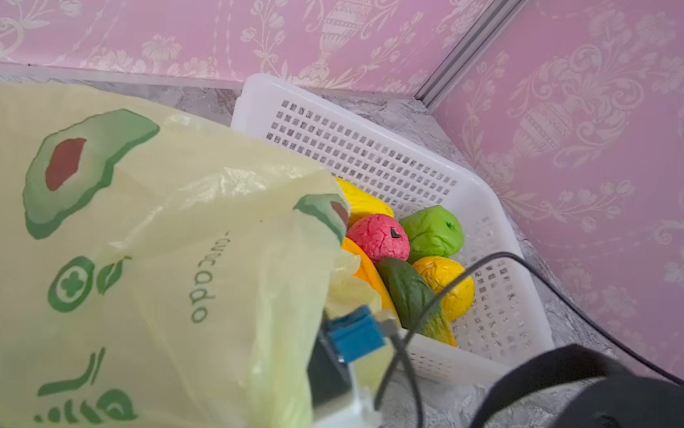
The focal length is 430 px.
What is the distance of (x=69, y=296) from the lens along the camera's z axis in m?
0.122

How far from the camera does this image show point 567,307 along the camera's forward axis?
0.747 m

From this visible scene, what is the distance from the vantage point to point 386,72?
84.2 centimetres

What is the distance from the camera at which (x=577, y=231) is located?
0.826 meters

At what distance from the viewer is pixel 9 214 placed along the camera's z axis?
0.138 m

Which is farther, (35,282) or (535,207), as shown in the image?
(535,207)

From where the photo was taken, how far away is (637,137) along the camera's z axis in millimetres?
757

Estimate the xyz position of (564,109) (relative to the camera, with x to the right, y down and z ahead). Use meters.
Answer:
(0.368, -0.168, 0.817)

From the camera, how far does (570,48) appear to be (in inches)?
31.57

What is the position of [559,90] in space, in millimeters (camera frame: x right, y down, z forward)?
(362, -201, 820)

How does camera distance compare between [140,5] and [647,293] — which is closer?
[140,5]

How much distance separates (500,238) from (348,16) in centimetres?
37.8

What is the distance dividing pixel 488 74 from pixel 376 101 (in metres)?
0.241

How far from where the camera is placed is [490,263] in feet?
1.737

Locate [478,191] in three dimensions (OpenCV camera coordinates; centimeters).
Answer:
(16.4, -2.8, 58.6)

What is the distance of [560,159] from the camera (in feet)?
2.731

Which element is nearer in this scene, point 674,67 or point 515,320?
point 515,320

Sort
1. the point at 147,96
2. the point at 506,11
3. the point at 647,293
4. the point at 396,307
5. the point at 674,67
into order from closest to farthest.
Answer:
the point at 396,307
the point at 147,96
the point at 674,67
the point at 647,293
the point at 506,11

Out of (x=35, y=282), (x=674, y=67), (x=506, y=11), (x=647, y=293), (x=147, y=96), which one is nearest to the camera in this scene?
(x=35, y=282)

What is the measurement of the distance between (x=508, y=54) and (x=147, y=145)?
0.849 metres

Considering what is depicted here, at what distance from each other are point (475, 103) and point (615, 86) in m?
0.224

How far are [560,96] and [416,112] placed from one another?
235 millimetres
